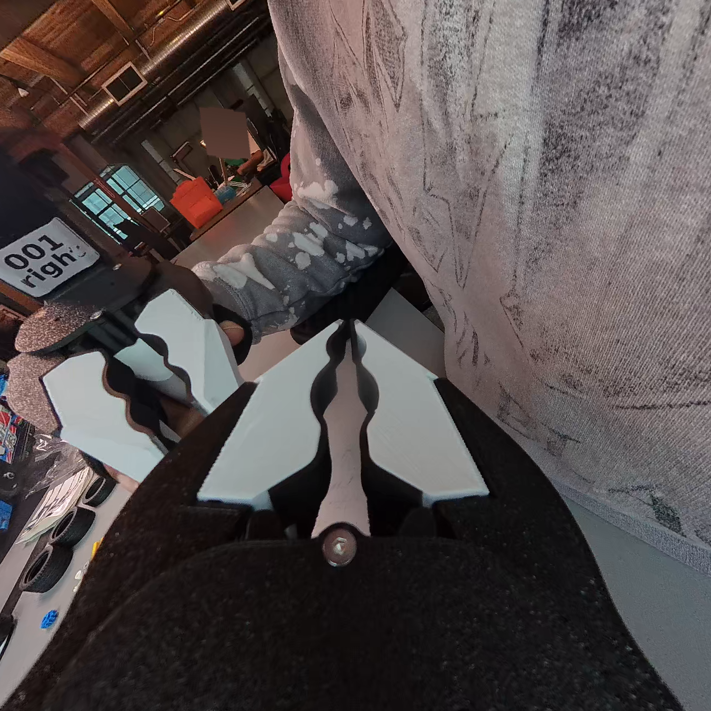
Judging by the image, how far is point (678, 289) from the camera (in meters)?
0.07

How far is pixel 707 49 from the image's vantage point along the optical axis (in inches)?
1.85

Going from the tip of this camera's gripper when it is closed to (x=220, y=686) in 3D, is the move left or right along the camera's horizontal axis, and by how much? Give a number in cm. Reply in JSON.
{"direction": "left", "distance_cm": 1.7}

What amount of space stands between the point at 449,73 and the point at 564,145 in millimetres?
45

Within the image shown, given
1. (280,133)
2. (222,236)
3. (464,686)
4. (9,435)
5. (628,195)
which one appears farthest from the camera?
(280,133)

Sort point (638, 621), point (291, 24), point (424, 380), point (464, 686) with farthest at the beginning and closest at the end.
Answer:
point (291, 24) → point (638, 621) → point (424, 380) → point (464, 686)

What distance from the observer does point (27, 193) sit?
0.442 feet

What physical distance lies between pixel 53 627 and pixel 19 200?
0.40 meters

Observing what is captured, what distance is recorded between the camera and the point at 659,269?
0.220ft

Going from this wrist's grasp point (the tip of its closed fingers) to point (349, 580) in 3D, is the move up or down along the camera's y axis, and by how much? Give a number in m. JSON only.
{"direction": "down", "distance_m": 0.051}

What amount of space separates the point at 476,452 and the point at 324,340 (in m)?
0.07

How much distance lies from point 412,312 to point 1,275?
11.46 inches

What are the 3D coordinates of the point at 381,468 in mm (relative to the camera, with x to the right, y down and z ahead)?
(6, 26, 70)

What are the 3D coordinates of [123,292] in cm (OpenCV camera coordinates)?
(-11.8, -3.2, 15.2)

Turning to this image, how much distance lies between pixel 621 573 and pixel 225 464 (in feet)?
0.57

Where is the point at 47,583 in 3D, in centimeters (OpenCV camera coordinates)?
(-34.3, 25.4, 33.2)

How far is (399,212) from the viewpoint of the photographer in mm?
170

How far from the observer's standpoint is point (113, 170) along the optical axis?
4.78 metres

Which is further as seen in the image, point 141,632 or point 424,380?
point 424,380

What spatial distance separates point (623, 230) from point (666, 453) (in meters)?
0.07

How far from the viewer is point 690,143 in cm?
5.3

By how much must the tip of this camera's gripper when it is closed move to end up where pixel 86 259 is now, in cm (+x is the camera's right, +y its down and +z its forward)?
(-15.2, -4.0, 1.6)

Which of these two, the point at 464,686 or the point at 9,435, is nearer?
the point at 464,686

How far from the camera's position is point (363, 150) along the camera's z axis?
6.76 inches

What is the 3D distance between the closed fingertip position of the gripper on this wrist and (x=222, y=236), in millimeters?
1243

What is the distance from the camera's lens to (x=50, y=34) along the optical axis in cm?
422.8

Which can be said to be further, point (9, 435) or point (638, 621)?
point (9, 435)
